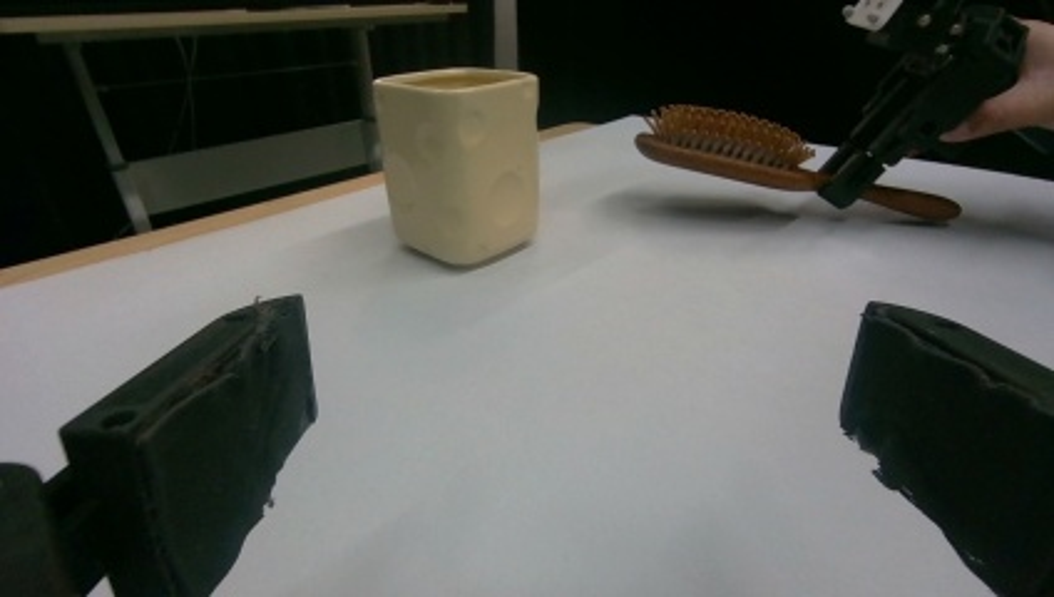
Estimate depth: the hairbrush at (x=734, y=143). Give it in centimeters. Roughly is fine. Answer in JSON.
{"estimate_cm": 39}
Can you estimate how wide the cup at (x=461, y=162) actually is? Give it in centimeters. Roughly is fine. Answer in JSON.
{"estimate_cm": 10}
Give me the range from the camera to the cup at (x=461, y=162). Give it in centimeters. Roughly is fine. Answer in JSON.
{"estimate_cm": 31}
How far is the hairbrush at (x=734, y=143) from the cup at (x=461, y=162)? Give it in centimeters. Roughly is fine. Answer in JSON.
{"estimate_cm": 21}
